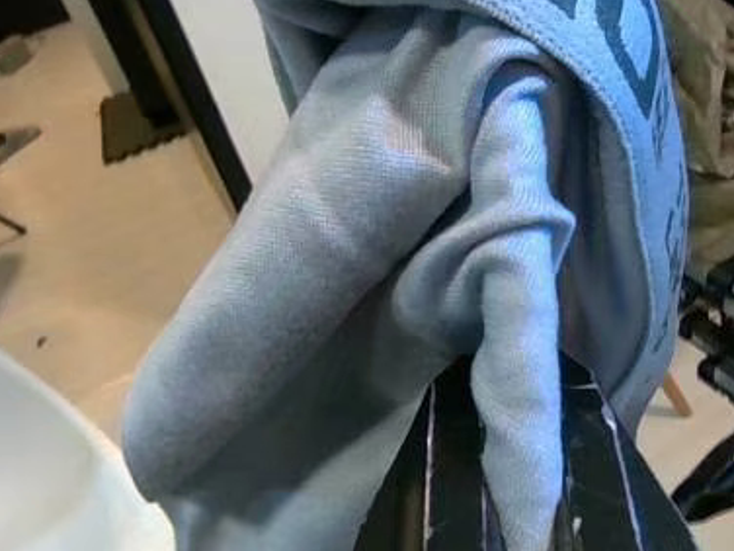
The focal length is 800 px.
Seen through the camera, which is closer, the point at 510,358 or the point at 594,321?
the point at 510,358

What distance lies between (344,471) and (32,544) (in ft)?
2.916

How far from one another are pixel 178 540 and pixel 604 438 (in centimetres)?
7.8

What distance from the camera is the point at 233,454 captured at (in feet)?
0.388

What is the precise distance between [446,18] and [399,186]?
0.022 m

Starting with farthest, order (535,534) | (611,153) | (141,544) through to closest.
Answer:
(141,544), (611,153), (535,534)

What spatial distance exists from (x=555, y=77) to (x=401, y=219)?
2.5 centimetres

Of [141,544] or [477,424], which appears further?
[141,544]

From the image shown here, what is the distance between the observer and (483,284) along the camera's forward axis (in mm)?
84

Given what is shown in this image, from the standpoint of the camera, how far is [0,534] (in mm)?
893

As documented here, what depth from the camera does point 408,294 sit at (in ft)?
0.310

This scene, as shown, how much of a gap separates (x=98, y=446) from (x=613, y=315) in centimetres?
87.1

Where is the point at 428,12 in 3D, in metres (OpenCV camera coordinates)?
(0.008, -0.032, 0.095)

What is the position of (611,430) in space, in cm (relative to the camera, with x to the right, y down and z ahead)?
(2.6, 1.6, 8.0)

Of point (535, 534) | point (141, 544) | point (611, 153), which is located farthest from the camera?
point (141, 544)

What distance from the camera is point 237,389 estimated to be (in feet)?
0.341

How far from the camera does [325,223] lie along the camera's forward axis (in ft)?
0.312

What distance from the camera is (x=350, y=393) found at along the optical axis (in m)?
0.112

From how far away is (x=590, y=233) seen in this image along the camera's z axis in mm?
104

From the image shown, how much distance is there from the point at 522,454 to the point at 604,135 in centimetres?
4.3

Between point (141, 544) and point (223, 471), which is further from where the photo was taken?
point (141, 544)

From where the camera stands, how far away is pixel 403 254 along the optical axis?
9.6cm

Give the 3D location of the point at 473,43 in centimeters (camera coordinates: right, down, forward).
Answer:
(1.2, -2.7, 9.1)
